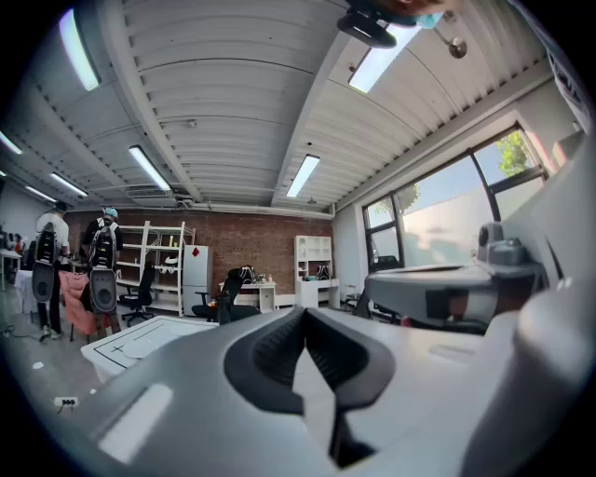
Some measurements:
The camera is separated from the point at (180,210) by 2.96 m.
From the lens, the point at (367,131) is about 1.57 m away.
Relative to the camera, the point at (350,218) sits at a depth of 3.48 m.
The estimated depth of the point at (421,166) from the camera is 1.72 m.
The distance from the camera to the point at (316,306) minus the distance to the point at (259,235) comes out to -0.55 m.
